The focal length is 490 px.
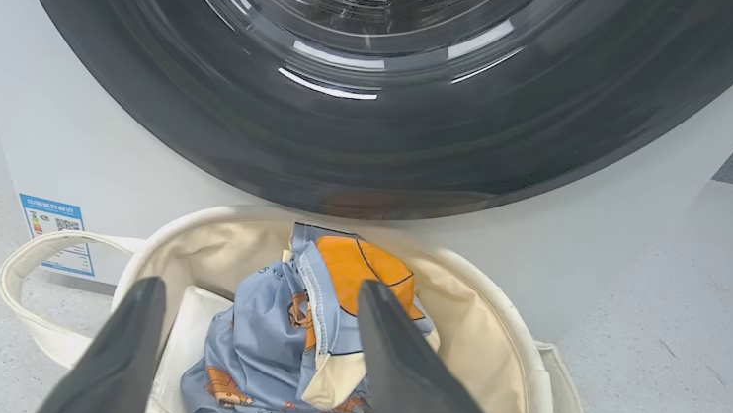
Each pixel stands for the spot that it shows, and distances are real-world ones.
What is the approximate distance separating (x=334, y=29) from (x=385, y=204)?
0.141 meters

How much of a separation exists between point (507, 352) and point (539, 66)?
20.8cm

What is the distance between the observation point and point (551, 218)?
465 millimetres

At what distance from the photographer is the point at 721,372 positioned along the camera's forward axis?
2.465ft

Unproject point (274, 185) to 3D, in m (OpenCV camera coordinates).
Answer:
(-0.075, -0.016, 0.394)

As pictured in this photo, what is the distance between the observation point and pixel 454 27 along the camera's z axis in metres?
0.376

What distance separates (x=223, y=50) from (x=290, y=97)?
59mm

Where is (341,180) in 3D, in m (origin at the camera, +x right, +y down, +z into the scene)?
(-0.020, -0.019, 0.386)

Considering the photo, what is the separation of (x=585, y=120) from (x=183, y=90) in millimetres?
278

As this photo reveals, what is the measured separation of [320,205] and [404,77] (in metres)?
0.118

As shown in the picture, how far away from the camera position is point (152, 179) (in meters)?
0.449

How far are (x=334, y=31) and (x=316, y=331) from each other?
8.93 inches

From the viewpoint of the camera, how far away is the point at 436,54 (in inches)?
14.82

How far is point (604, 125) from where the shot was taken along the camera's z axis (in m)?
0.357

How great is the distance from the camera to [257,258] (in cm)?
46.1

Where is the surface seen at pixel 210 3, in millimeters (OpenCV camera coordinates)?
(-113, -148, 352)

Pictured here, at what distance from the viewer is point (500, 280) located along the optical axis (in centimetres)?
51.7

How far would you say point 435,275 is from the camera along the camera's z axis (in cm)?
45.7
